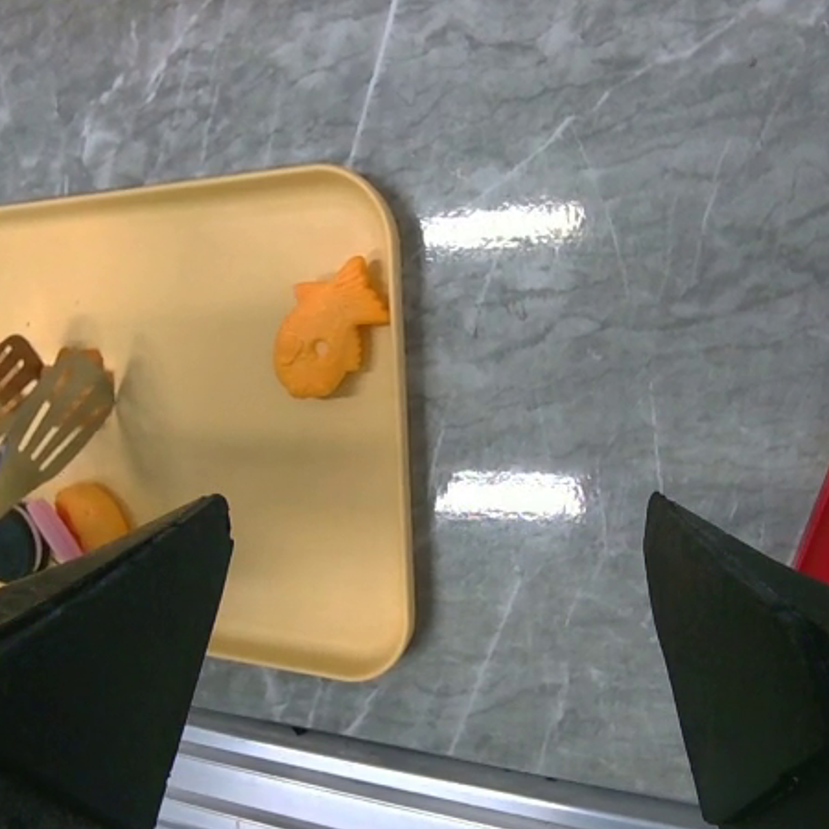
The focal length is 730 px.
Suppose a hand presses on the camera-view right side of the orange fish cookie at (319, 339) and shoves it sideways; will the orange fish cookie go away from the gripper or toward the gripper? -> Away from the gripper.
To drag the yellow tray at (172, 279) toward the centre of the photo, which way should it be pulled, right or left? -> Right.
